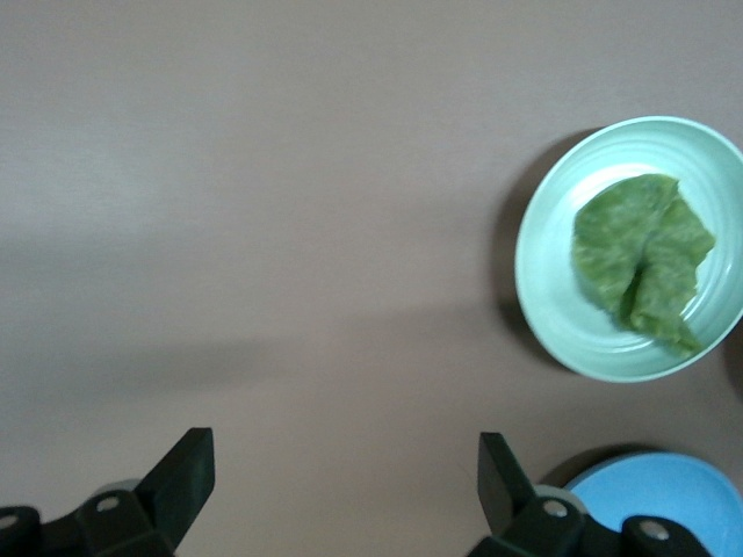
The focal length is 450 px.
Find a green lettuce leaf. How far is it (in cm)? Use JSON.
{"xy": [641, 244], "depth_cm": 34.7}
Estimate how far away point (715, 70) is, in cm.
33.8
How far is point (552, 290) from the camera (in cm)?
34.6
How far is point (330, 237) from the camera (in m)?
0.33
